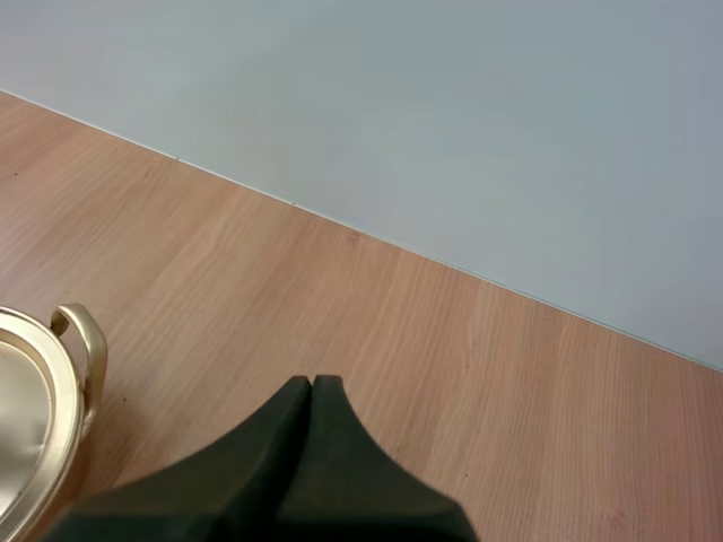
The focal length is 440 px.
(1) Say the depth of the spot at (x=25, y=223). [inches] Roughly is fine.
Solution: The depth is 16 in.
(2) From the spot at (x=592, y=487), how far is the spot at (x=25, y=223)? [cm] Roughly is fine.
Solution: The distance is about 53 cm.
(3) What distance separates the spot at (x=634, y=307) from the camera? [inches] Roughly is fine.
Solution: It's about 15 in away.
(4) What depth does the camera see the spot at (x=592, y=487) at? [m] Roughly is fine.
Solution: Close to 0.32 m.
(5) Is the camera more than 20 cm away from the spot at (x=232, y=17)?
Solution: yes
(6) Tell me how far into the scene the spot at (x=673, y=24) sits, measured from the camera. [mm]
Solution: 226 mm from the camera.
